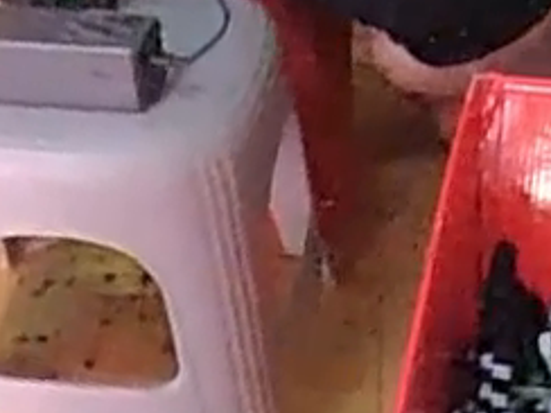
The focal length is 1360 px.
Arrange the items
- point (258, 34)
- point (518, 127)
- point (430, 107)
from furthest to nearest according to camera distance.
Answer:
point (430, 107), point (258, 34), point (518, 127)

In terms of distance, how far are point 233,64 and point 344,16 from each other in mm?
270

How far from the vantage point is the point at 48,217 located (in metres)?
0.949

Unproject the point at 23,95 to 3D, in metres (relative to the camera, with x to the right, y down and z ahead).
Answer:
(-0.176, -0.077, 0.956)

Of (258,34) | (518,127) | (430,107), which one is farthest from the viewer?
(430,107)

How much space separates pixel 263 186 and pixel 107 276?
171 millimetres

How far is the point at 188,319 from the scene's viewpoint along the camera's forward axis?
980 mm

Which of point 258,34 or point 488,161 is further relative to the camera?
point 258,34

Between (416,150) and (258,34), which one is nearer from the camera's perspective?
(258,34)

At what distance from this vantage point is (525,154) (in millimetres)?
894

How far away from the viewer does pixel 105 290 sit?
1293mm

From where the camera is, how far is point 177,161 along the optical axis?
0.946 meters

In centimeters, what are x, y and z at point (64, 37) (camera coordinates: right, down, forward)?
(-14.6, -11.7, 94.4)

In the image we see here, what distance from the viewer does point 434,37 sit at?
1.197m

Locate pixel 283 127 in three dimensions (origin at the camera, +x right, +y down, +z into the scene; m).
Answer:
(0.007, -0.073, 1.259)

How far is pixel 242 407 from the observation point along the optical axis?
100.8 centimetres

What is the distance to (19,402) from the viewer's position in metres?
1.045

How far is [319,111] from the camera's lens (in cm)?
124.6

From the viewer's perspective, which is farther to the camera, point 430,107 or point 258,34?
point 430,107

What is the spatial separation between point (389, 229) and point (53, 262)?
1.064ft

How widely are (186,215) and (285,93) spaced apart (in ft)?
1.054

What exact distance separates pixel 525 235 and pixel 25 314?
572mm

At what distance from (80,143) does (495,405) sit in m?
0.366
